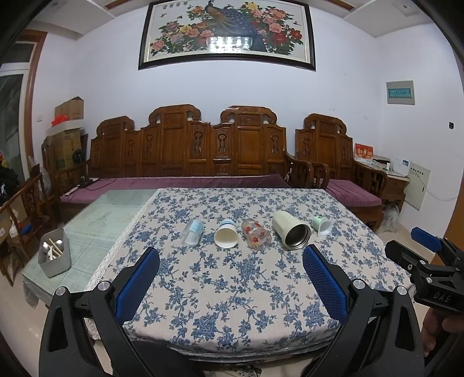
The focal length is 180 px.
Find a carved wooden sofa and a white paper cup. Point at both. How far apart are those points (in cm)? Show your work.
Carved wooden sofa: pixel (203, 151), depth ≈ 158.6 cm
White paper cup: pixel (226, 235), depth ≈ 51.9 cm
Gap across the image ≈ 58.7 cm
Depth gap = 158.6 - 51.9 = 106.7 cm
Distance = sqrt(gap across the image^2 + depth gap^2) = sqrt(58.7^2 + 106.7^2) = 121.8 cm
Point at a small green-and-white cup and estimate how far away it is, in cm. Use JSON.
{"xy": [322, 225], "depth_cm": 56.7}
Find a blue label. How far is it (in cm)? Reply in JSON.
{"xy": [193, 232], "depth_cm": 51.7}
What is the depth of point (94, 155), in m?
1.539
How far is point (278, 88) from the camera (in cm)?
145.4
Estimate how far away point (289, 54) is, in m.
1.296
